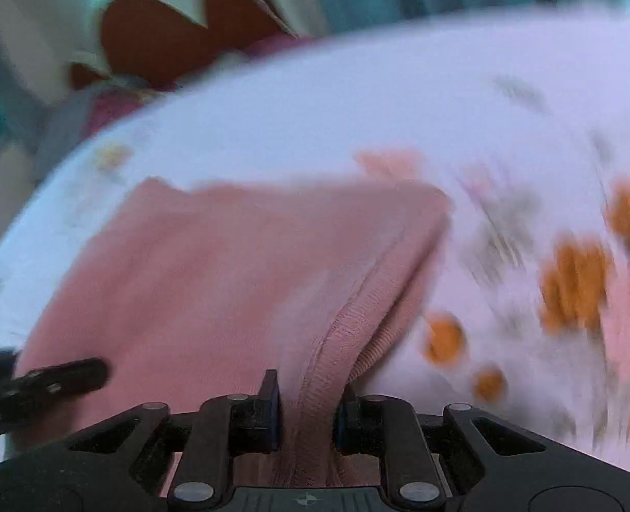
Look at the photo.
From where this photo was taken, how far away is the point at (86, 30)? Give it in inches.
Roughly 53.2 inches.
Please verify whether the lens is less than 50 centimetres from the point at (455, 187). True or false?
True.
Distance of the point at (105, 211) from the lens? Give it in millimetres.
Roughly 378 millimetres.
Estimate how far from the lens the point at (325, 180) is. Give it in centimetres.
Roughly 24.5 centimetres.
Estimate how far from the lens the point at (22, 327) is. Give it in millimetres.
Roughly 310 millimetres.
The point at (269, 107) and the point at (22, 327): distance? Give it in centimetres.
Roughly 34.1 centimetres.
